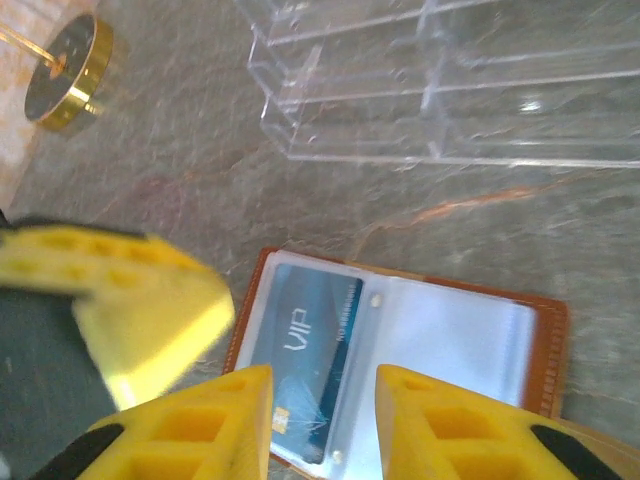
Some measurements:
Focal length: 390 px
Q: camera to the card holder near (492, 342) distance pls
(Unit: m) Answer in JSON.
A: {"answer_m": 0.155}
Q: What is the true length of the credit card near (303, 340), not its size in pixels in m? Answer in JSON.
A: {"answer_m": 0.087}
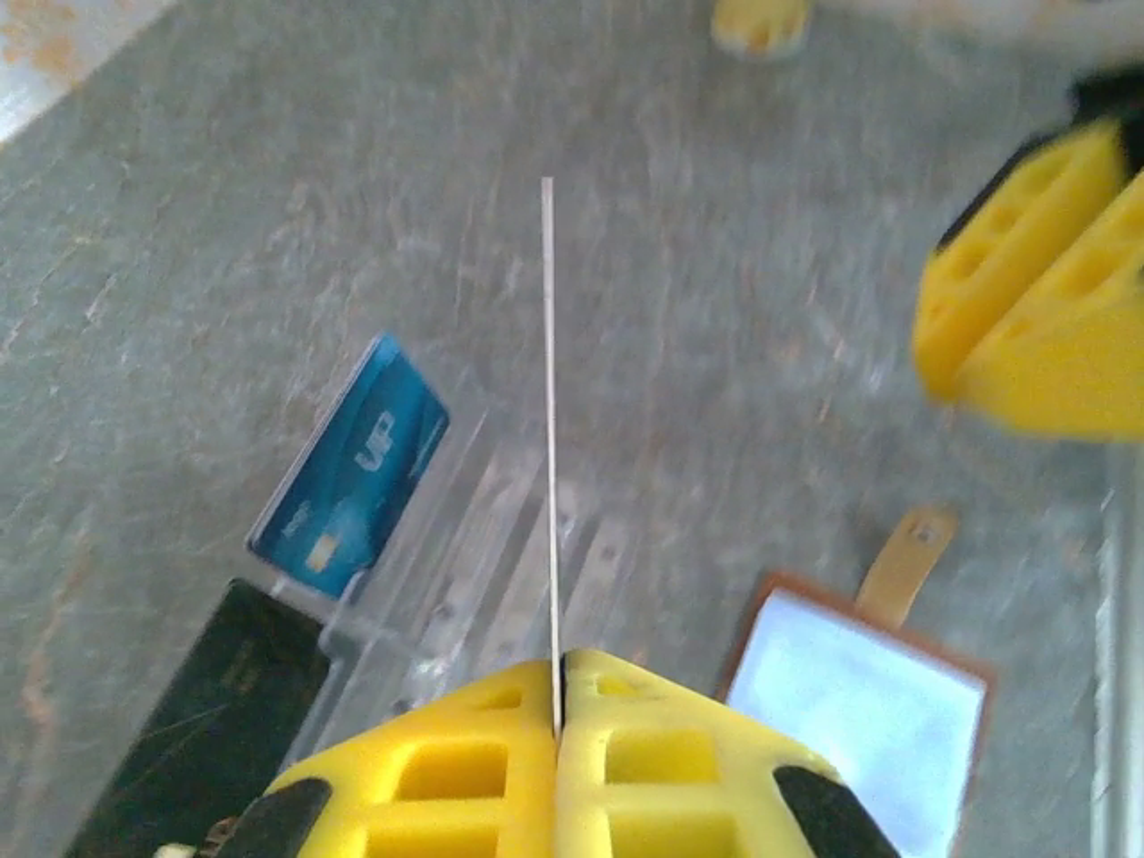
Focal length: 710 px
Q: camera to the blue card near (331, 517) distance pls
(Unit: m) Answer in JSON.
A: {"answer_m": 0.237}
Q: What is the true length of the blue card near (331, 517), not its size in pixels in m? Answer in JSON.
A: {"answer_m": 0.086}
